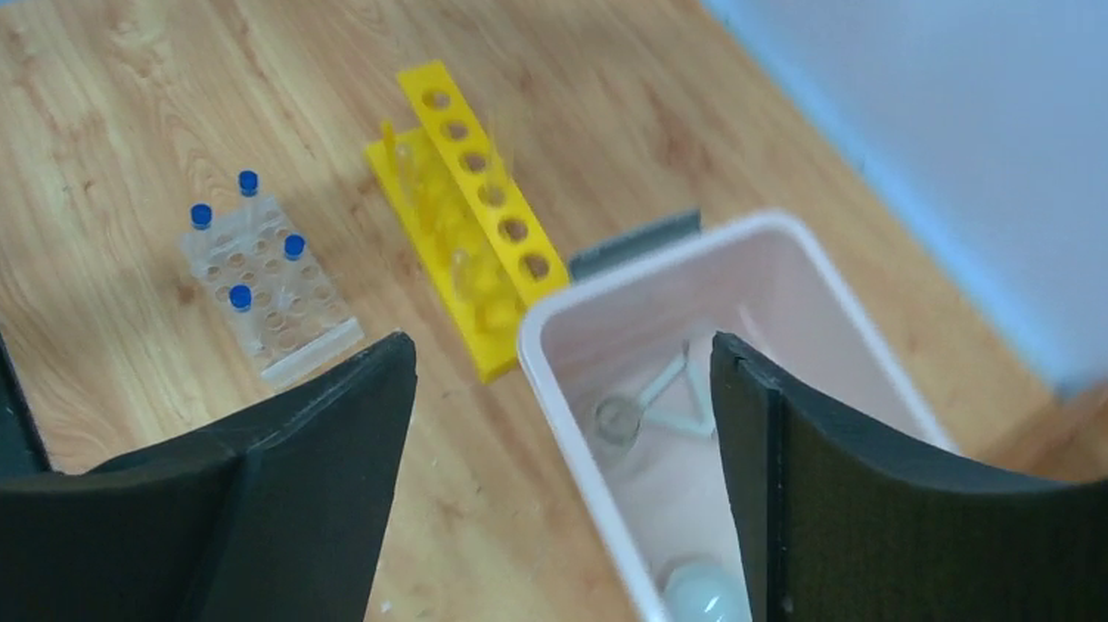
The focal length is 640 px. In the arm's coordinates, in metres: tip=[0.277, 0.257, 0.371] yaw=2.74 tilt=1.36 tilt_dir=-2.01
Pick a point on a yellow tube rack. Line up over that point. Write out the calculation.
Yellow tube rack: at (508, 264)
Going straight down, the gripper lands at: (481, 518)
Offset right in the image ≈ 0.001 m
Offset up in the image ≈ 0.155 m
Image right, in the arm's axes = (cos(yaw), sin(yaw)) = (cos(2.74), sin(2.74)) = (-0.920, 0.391)
Image up, in the arm's axes = (-sin(yaw), cos(yaw)) = (-0.391, -0.920)
Move = offset right × image right + offset up × image up = 0.001 × (-0.920, 0.391) + 0.155 × (-0.391, -0.920) = (-0.062, -0.142) m
Goal = tip + move = (0.277, 0.257) + (-0.062, -0.142) = (0.215, 0.115) m
Distance to move = √((-0.062)² + (-0.142)²) = 0.155 m
Lined up already (within 0.02 m)? 0.155 ≥ 0.02, so no
